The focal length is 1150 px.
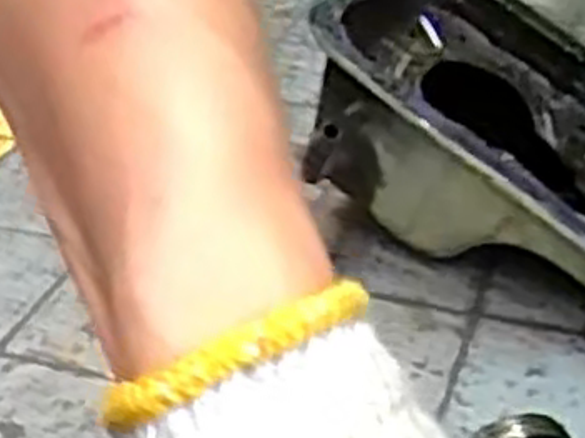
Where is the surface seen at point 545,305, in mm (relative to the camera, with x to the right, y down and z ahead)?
(185, 64, 854)

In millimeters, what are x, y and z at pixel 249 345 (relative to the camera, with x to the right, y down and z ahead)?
(-7, 20, 177)

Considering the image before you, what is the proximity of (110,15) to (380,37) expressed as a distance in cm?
70.6

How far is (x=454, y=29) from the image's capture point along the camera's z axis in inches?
38.70

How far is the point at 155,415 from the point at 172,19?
76 millimetres

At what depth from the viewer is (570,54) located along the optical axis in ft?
3.103

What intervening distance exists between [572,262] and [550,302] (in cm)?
5.4

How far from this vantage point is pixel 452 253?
892mm

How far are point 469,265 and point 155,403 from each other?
2.448ft

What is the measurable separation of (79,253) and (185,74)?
0.151 feet

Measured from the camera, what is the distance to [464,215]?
84.9 centimetres

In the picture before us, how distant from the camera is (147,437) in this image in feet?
0.585

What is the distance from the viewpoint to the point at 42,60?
224 millimetres

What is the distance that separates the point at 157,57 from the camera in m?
0.207

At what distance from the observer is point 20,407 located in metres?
0.748

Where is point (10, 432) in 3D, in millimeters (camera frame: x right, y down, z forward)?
(-183, 139, 730)

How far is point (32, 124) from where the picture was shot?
0.234 metres
